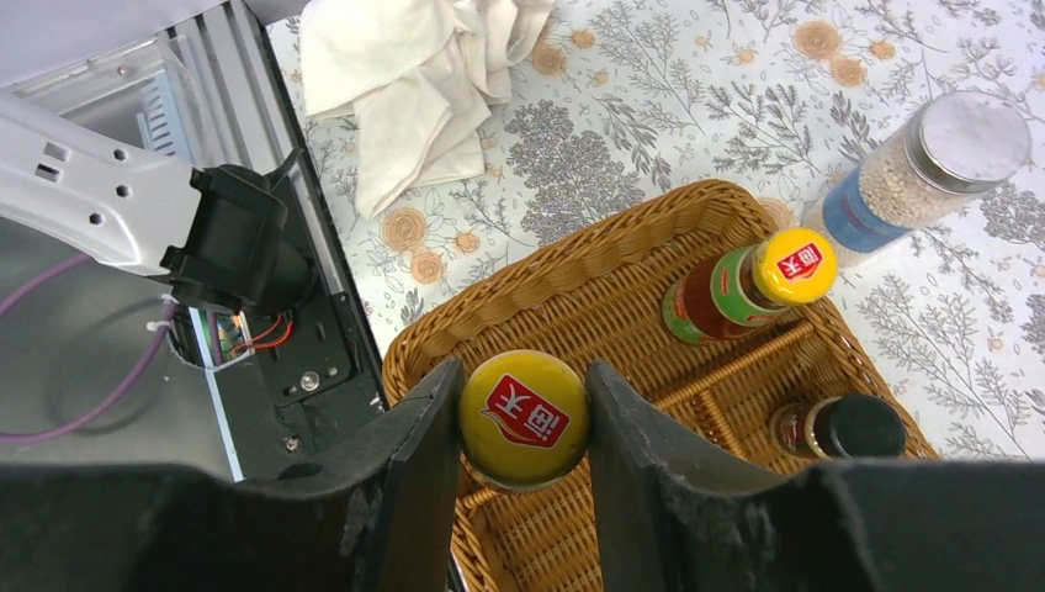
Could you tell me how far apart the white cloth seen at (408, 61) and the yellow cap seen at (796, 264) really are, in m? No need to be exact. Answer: It comes to 0.35m.
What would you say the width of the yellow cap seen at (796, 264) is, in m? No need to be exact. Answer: Around 0.03m across.
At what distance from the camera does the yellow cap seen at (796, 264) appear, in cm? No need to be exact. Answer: 22cm from the camera.
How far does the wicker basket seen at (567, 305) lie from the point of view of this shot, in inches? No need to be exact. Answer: Estimated at 17in.
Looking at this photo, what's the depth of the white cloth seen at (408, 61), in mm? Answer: It's roughly 431mm from the lens.
